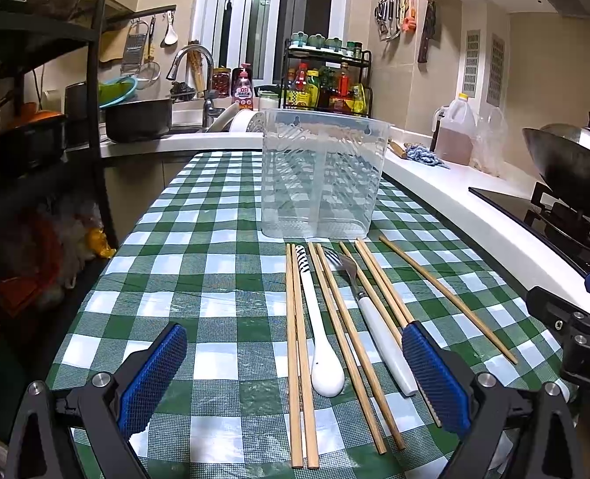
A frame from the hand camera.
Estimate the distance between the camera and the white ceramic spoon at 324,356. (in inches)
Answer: 7 inches
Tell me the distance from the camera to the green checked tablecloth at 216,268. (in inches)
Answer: 11 inches
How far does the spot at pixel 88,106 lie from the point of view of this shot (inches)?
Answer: 21 inches
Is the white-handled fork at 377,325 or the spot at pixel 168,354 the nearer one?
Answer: the spot at pixel 168,354
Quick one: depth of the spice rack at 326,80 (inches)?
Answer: 43 inches
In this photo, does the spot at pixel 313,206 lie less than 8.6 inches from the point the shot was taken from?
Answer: no
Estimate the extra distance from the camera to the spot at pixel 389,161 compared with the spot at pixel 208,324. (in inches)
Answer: 15 inches
